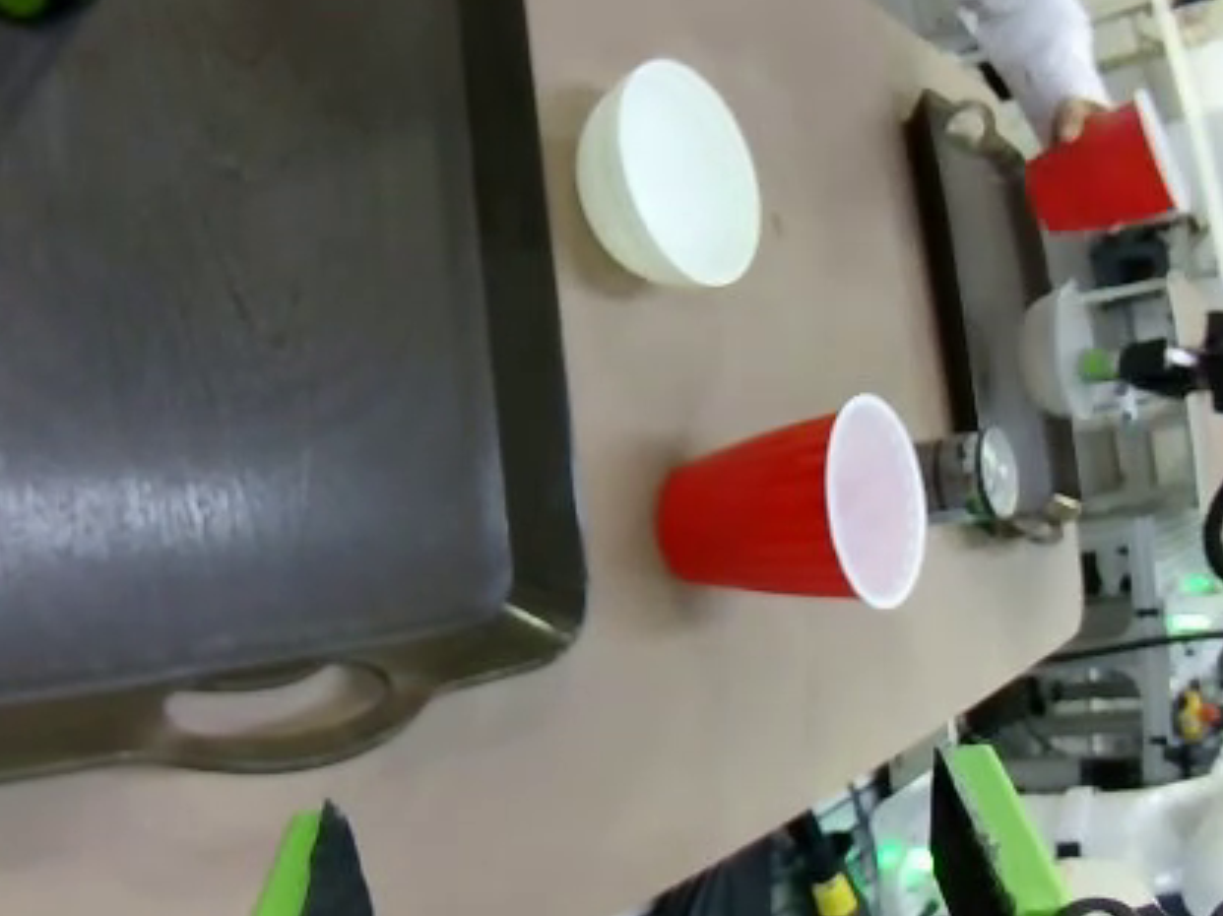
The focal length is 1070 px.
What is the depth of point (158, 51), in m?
0.338
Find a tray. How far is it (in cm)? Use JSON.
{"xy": [202, 379], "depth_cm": 33.8}
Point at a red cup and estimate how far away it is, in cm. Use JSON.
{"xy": [813, 506], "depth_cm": 45.1}
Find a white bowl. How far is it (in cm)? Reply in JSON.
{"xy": [669, 178], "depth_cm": 49.0}
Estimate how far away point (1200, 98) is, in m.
3.494
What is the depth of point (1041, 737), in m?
2.722
